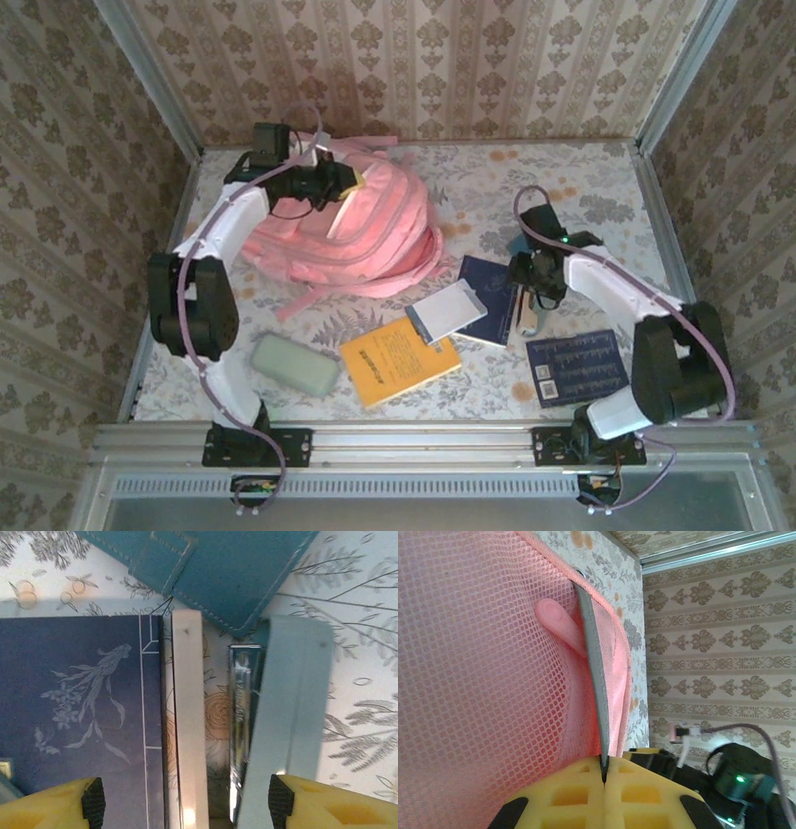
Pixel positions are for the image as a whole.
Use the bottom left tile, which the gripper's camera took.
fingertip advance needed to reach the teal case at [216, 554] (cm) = 7
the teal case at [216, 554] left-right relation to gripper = right
